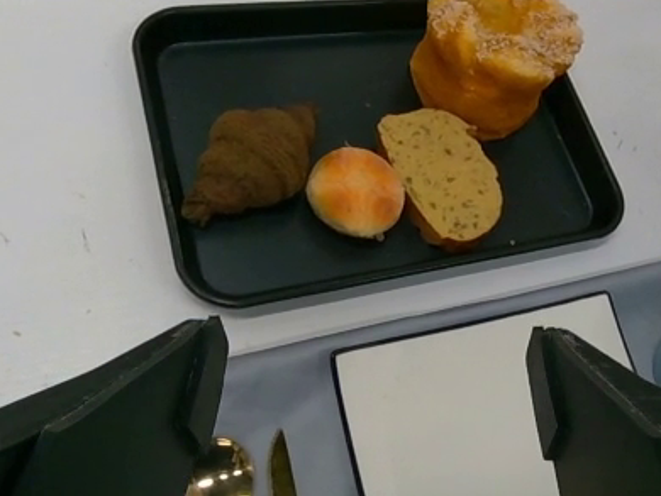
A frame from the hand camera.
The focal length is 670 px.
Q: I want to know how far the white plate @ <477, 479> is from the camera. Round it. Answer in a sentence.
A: In camera coordinates, the white plate @ <477, 479> has a depth of 40 centimeters.
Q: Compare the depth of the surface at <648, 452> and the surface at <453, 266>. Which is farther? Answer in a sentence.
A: Seen from the camera, of the surface at <648, 452> and the surface at <453, 266> the further one is the surface at <453, 266>.
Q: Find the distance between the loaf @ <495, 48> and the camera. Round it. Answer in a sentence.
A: The range from the camera to the loaf @ <495, 48> is 47 centimeters.
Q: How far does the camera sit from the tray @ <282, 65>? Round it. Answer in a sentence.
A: The distance from the camera to the tray @ <282, 65> comes out to 53 centimeters.
